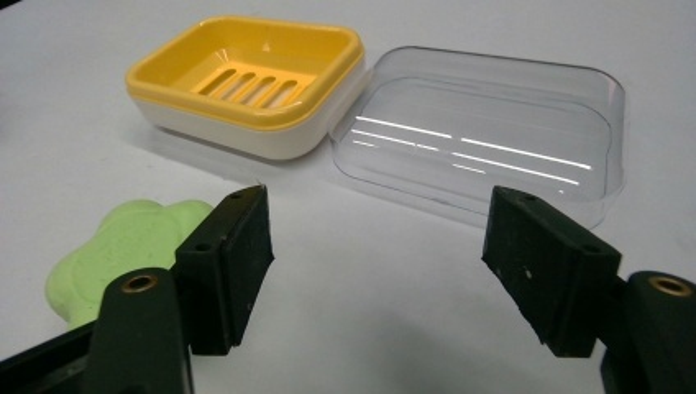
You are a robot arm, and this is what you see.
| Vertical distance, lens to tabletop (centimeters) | 13.2 |
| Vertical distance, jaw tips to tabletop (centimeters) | 4.2 |
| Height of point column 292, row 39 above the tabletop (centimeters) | 2.8 |
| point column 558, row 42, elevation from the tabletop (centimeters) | 0.0 |
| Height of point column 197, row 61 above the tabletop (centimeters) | 2.0 |
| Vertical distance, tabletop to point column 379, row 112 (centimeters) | 0.0 |
